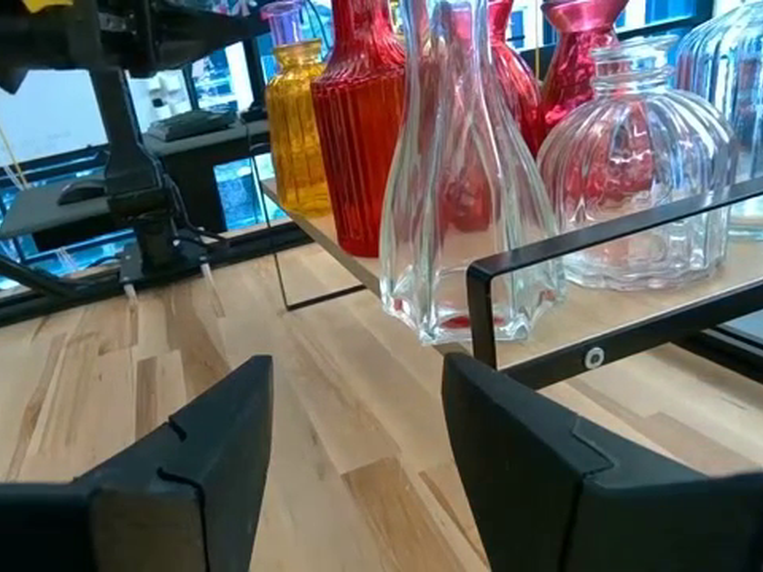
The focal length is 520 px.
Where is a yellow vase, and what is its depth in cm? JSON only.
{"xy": [304, 196], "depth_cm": 36.5}
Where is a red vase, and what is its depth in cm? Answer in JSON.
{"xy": [360, 85], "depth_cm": 23.3}
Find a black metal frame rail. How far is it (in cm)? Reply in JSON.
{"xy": [671, 326], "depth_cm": 16.7}
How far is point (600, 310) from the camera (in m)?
0.173
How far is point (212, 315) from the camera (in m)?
0.604
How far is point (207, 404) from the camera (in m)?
0.080
